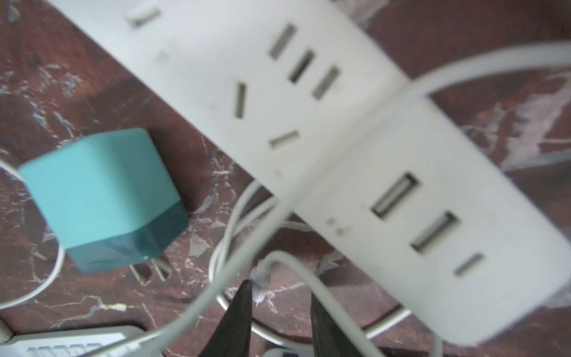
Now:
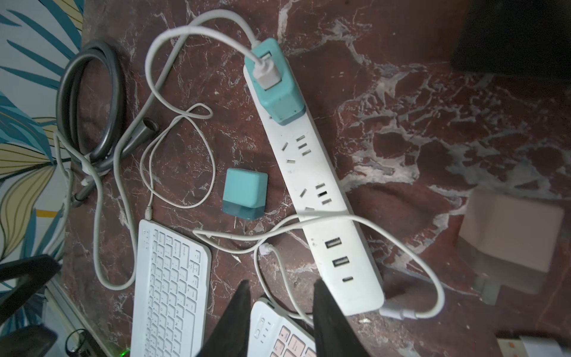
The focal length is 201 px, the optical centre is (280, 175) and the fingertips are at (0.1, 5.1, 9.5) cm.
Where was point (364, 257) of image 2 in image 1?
[497, 181]
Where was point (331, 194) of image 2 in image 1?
[333, 53]
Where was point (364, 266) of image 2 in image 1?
[505, 208]
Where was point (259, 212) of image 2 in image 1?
[177, 217]
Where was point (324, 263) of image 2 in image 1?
[390, 261]
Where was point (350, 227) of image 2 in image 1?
[430, 115]
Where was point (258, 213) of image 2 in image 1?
[175, 220]
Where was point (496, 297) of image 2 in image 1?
out of view
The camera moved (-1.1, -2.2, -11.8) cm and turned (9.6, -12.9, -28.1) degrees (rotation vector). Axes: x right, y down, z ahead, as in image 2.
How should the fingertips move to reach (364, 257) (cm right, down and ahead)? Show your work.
Match in image 1: (497, 181)
Lens distortion: small
Corrected for the turn = (497, 181) rotated by (-9.6, 12.9, 28.1) degrees = (599, 386)
Disparity in x = 599 - 364 = 235 px
Pixels from centre = 599 - 280 = 319 px
Depth = (focal length * move right - pixels from centre * move ahead) / disparity = (201 * (-1.1) - 319 * (-11.8)) / 235 = (-221.1 - (-3764.2)) / 235 = 3543.1 / 235 = 15.1 cm
Right of the camera ≈ 6.4 cm
Down from the camera ≈ 5.8 cm
From the fingertips = (right, down, depth) - fingertips = (6.4, 5.8, 15.1) - (0.1, 5.1, 9.5) = (6.3, 0.7, 5.6) cm
Between the fingers? no
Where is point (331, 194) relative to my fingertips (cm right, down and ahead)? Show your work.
Match in image 1: (333, 53)
Lens distortion: small
Corrected for the turn = (333, 53) rotated by (-9.6, 12.9, 28.1) degrees = (425, 134)
Disparity in x = 425 - 331 = 94 px
Pixels from centre = 425 - 280 = 145 px
Depth = (focal length * move right - pixels from centre * move ahead) / disparity = (201 * (-1.1) - 145 * (-11.8)) / 94 = (-221.1 - (-1711)) / 94 = 1489.9 / 94 = 15.9 cm
Right of the camera = (x - centre x) * depth / focal length = (331 - 280) * 15.9 / 201 = 4.0 cm
Down from the camera = (y - centre y) * depth / focal length = (194 - 175) * 15.9 / 201 = 1.5 cm
From the fingertips = (right, down, depth) - fingertips = (4.0, 1.5, 15.9) - (0.1, 5.1, 9.5) = (3.9, -3.6, 6.4) cm
Between the fingers? no
